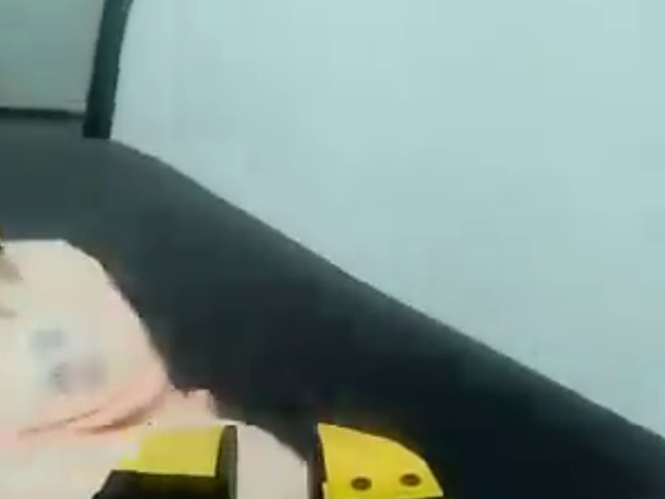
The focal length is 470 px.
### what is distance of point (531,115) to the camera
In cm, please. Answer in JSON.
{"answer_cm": 39.6}

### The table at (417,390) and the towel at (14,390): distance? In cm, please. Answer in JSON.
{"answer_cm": 27.3}

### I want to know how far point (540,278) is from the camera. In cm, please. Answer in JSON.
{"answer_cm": 41.3}

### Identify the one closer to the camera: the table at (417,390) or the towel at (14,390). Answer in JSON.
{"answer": "towel"}

